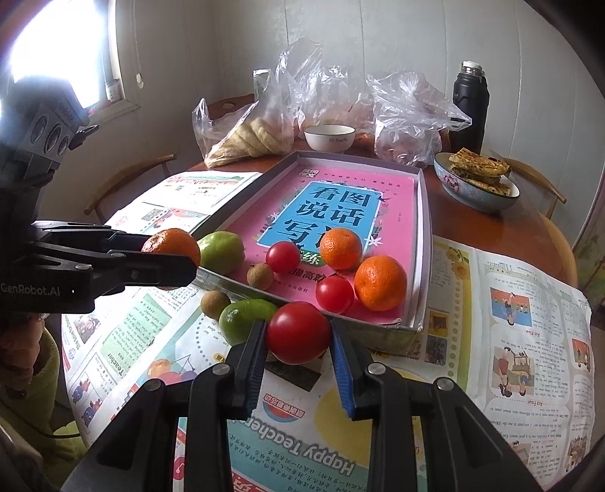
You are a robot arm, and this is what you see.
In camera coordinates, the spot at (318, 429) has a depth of 124 mm.
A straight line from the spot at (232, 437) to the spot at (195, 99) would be 1453 mm long.
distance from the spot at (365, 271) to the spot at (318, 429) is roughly 116 mm
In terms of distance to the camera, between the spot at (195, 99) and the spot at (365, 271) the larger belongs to the spot at (195, 99).
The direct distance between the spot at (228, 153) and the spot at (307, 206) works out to 303 mm.
